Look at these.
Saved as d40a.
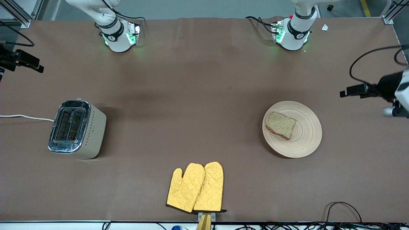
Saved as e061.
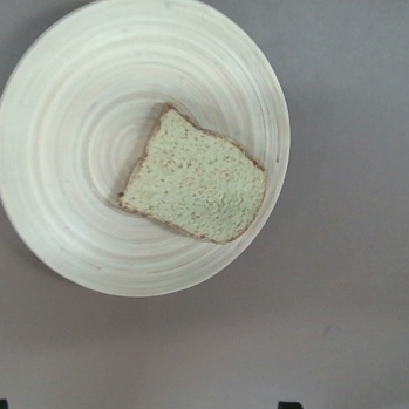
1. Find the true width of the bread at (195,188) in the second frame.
That'd be about 140 mm.
